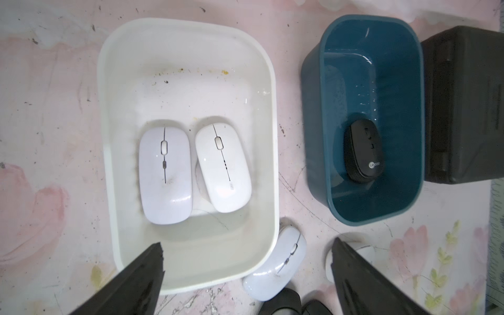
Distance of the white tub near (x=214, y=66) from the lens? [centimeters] 23.1cm
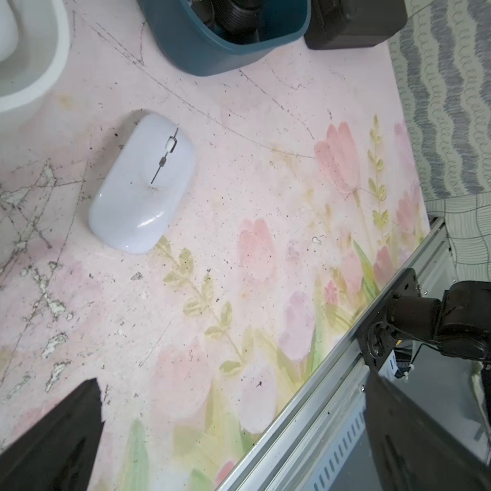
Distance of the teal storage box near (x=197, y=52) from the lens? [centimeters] 22.0cm
